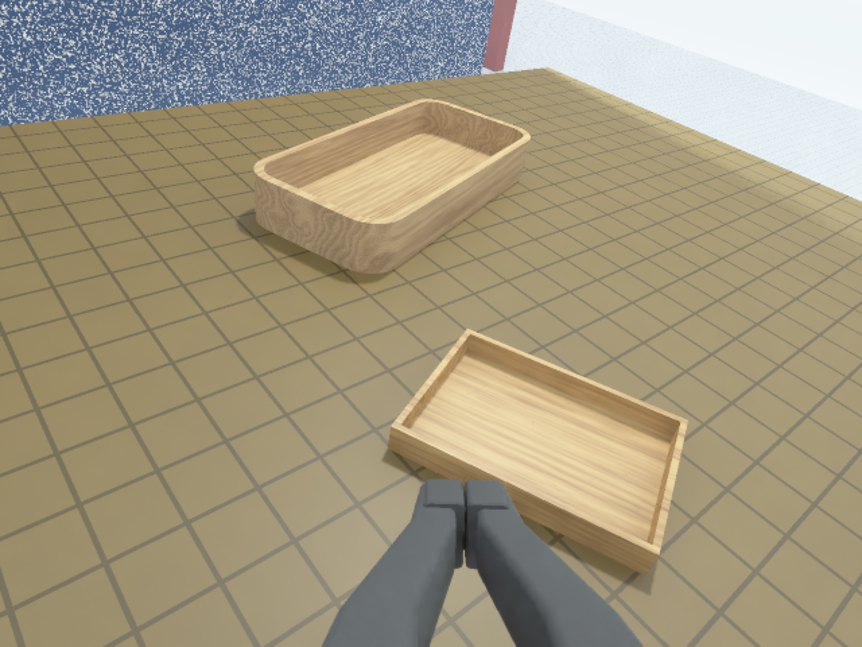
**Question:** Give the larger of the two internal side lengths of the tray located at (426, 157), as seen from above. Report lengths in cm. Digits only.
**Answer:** 19.0

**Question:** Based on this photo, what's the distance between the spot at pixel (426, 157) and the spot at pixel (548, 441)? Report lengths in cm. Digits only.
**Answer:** 27.0

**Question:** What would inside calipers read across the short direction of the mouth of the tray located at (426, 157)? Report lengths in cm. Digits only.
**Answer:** 8.6

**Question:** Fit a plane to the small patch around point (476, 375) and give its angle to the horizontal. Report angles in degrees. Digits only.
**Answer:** 0

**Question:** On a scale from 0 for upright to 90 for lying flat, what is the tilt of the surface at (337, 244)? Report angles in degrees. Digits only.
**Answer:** 0

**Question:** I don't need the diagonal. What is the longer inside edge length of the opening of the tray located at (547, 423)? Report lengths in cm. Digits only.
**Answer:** 9.7

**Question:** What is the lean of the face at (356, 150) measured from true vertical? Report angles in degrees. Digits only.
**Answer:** 0

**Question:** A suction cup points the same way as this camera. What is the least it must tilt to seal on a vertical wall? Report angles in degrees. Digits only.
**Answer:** 37

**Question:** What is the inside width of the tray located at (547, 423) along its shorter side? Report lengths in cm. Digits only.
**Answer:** 6.7

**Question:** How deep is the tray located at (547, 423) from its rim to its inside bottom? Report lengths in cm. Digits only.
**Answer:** 1.0

